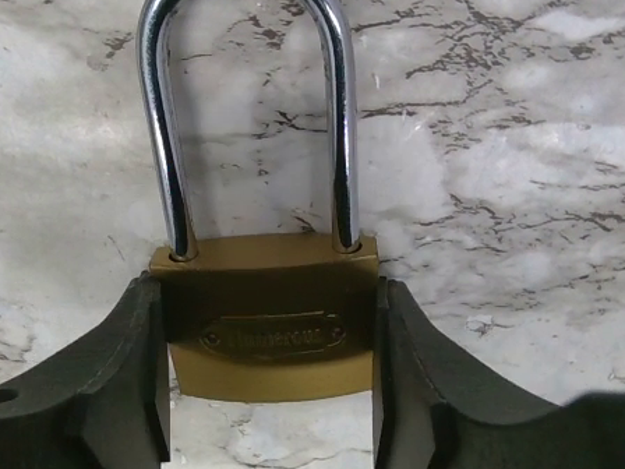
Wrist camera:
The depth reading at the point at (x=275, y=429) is 18.2 centimetres.
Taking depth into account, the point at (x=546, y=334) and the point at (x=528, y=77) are 7.8 centimetres apart.
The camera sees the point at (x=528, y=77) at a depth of 12.5 centimetres.
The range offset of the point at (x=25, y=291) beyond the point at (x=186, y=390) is 4.7 centimetres.
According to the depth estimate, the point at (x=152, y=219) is 14.2 centimetres from the camera.
